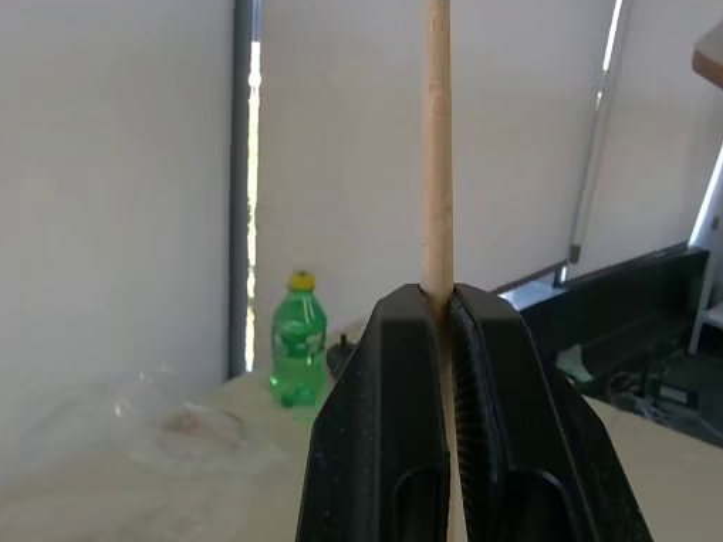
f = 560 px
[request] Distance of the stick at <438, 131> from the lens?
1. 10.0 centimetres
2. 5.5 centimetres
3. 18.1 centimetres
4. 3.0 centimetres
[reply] 1.
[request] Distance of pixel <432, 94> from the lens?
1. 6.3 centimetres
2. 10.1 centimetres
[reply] 2.
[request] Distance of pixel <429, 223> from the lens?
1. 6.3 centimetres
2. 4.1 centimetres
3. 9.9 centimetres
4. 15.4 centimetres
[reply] 3.
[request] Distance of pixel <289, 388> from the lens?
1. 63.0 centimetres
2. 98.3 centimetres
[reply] 1.
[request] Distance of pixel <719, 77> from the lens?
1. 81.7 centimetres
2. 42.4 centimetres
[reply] 1.
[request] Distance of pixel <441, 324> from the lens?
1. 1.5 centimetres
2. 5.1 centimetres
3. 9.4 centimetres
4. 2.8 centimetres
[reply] 3.
